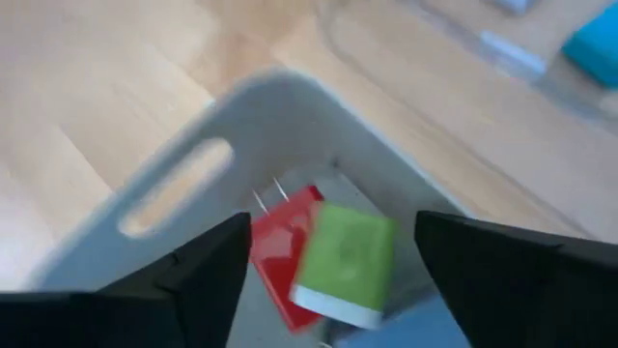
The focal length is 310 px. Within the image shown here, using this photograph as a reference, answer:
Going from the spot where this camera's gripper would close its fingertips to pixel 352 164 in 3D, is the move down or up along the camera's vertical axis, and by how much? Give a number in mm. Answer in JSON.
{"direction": "up", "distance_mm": 23}

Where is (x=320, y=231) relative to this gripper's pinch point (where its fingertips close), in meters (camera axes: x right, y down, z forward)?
(-0.006, 0.003, 0.005)

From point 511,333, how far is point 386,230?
0.157 ft

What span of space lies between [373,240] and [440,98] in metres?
0.11

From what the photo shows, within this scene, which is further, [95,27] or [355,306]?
[95,27]

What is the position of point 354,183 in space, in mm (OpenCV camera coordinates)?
(26, 5, 175)

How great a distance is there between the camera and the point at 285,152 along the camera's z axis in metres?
0.17

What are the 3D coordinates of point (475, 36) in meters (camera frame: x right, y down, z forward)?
(0.102, -0.083, 0.188)

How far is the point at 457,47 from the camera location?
18.8 cm

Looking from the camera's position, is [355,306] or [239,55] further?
[239,55]

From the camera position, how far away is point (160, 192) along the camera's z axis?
7.93 inches

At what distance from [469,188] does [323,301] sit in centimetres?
10.6

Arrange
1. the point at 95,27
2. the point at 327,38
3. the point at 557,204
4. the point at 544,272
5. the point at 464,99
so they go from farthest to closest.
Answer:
the point at 95,27
the point at 327,38
the point at 464,99
the point at 557,204
the point at 544,272

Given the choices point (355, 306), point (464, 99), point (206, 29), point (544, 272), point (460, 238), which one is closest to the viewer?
point (544, 272)

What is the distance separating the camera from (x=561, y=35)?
7.01 inches

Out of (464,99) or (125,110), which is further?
(125,110)

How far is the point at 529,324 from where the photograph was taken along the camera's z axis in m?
0.06

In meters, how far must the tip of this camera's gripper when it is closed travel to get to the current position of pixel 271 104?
0.06

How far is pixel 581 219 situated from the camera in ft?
0.50

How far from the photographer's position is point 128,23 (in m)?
0.25

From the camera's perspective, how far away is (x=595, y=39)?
0.513 feet

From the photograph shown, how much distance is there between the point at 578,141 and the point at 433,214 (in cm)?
12.3

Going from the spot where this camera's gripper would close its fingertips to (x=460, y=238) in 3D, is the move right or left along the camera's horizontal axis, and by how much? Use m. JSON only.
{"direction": "right", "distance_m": 0.030}

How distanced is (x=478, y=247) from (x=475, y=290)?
0.036 ft

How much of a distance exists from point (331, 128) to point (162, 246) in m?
0.10

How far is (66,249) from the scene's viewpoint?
0.355 feet

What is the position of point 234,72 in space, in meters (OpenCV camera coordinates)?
(-0.051, -0.070, 0.215)
